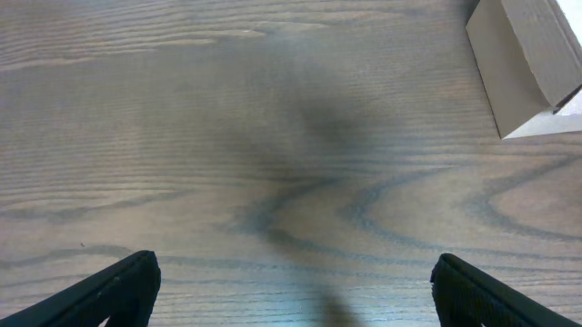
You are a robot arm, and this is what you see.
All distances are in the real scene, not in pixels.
| point [2, 206] / point [492, 305] distance | 0.440 m |
| point [546, 127] vs point [2, 206] closest | point [546, 127] |
| Euclidean point [376, 279]–point [85, 232] | 0.286 m |
| measured depth of point [45, 219] | 0.307 m |
| camera proximity point [27, 223] vs point [492, 305] | point [492, 305] |
